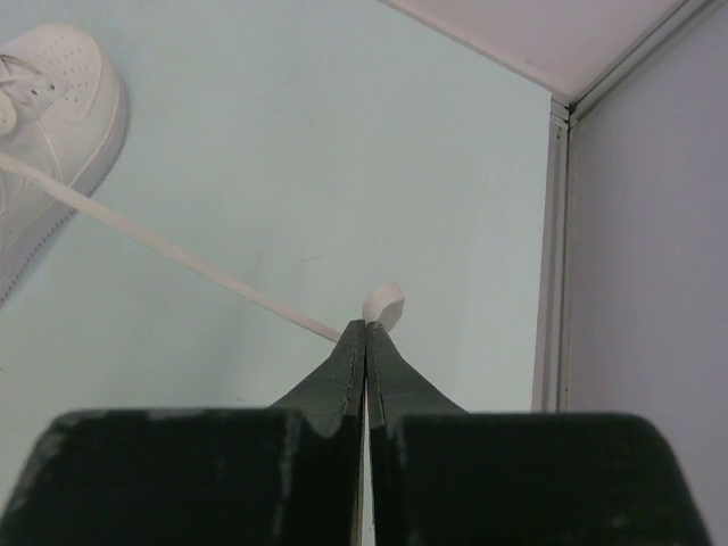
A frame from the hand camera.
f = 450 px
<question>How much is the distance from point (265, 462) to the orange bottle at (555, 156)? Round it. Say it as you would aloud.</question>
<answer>no orange bottle in this image</answer>
<question>Does point (456, 324) appear closer to the camera than point (281, 452) in this picture?</question>
<answer>no</answer>
<question>Give me the depth of point (232, 259). Round it. Say it as you would aloud.</question>
<answer>thirty-nine centimetres</answer>
<question>what is distance of the metal corner post at (554, 251) to the camera
Round it. Say it as you would aloud.</question>
<answer>fifty-five centimetres</answer>
